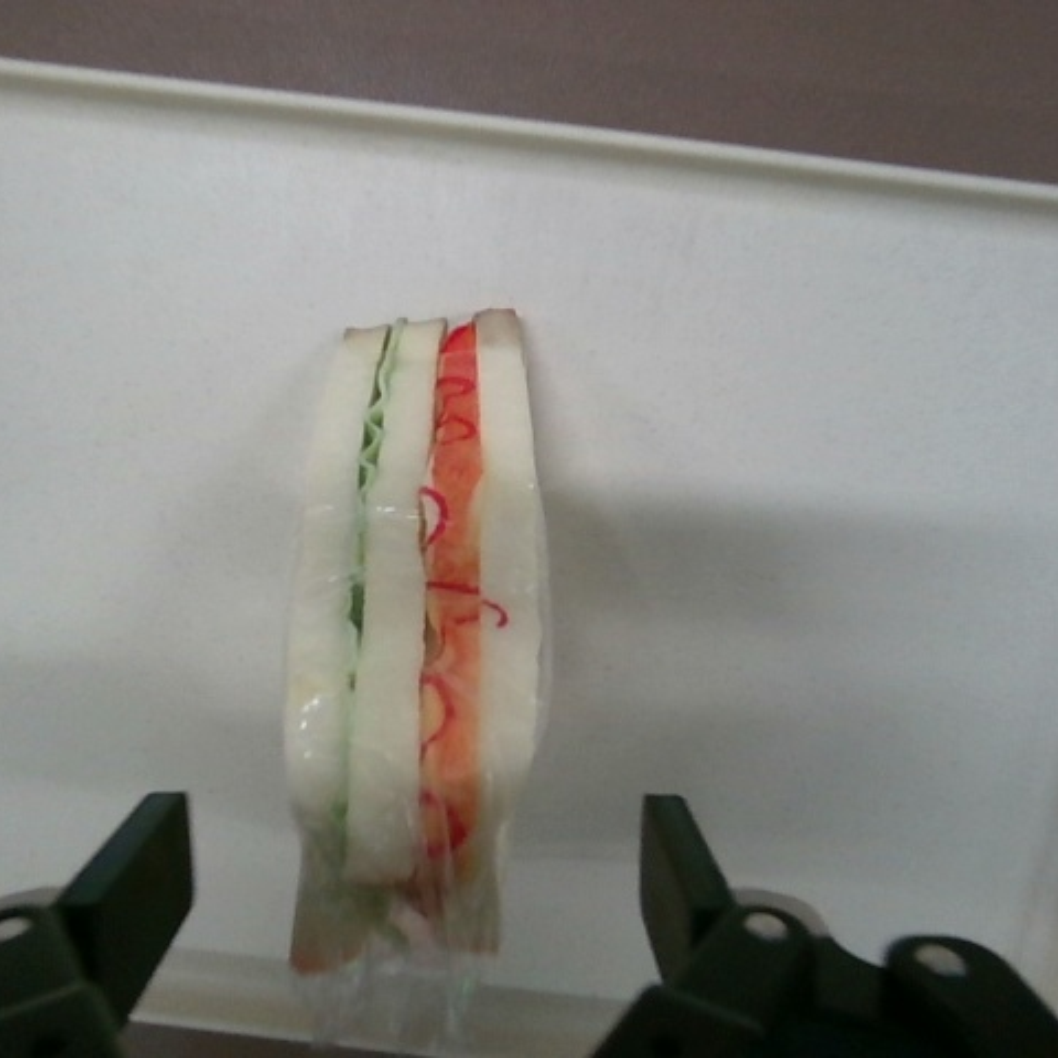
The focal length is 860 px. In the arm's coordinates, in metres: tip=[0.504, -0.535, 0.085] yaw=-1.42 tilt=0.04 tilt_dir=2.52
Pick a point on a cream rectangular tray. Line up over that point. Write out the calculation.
Cream rectangular tray: at (832, 441)
Where the gripper would land: (423, 814)
Offset right in the picture ≈ 0.104 m
Offset up in the picture ≈ 0.063 m
Picture right, in the arm's axes = (cos(yaw), sin(yaw)) = (cos(-1.42), sin(-1.42)) = (0.150, -0.989)
Picture up, in the arm's axes = (-sin(yaw), cos(yaw)) = (0.989, 0.150)
Move = offset right × picture right + offset up × picture up = 0.104 × (0.150, -0.989) + 0.063 × (0.989, 0.150) = (0.078, -0.093) m
Goal = tip + move = (0.504, -0.535) + (0.078, -0.093) = (0.582, -0.628) m
Distance to move = √(0.078² + (-0.093)²) = 0.121 m
Lined up to begin with (within 0.02 m)? 0.121 ≥ 0.02, so no
